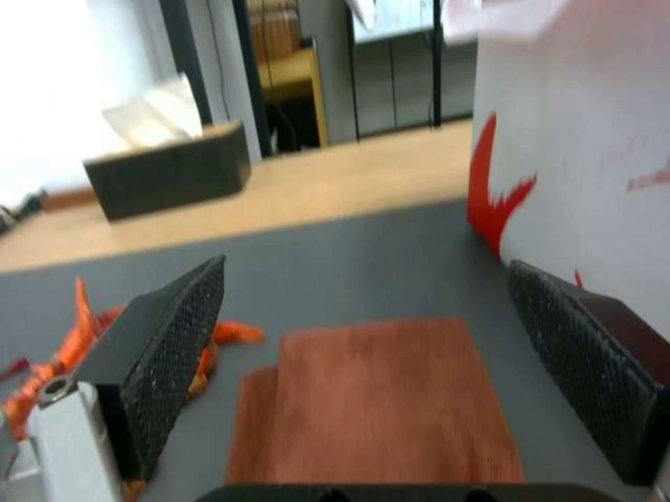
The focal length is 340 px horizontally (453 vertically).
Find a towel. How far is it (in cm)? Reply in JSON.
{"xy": [377, 405], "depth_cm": 19.6}
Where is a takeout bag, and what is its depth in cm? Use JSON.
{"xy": [578, 140], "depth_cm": 16.8}
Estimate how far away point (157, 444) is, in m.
0.08
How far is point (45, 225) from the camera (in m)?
0.61
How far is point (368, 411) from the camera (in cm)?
19.3
